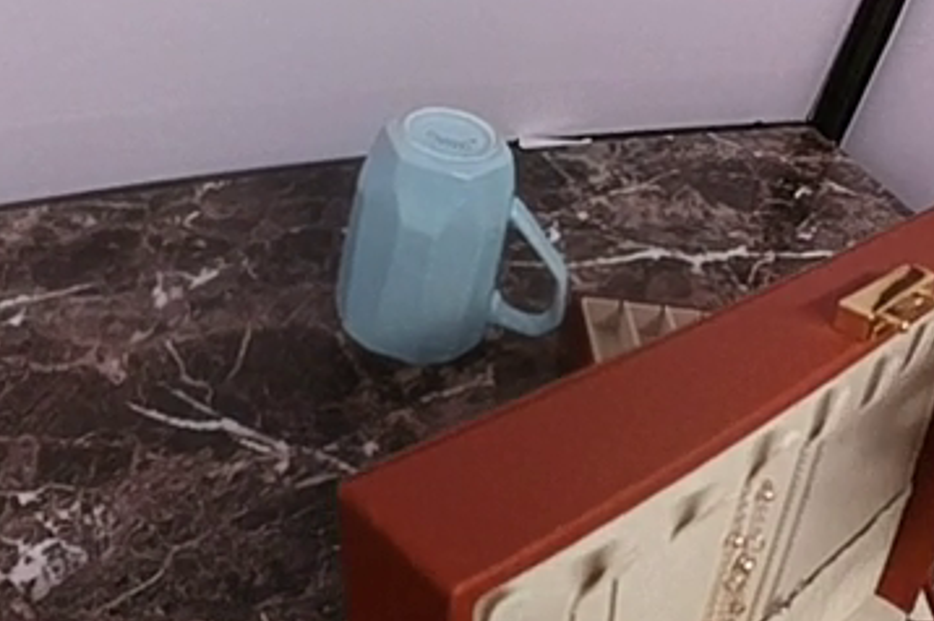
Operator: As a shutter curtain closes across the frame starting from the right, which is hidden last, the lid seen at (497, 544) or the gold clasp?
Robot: the lid
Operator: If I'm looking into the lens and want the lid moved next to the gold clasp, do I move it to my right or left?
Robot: left
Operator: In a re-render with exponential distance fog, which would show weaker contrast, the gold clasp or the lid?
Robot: the gold clasp
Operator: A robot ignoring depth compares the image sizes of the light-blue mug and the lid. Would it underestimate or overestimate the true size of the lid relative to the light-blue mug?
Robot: overestimate
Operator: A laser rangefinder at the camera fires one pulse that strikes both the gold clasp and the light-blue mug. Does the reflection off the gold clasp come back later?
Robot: no
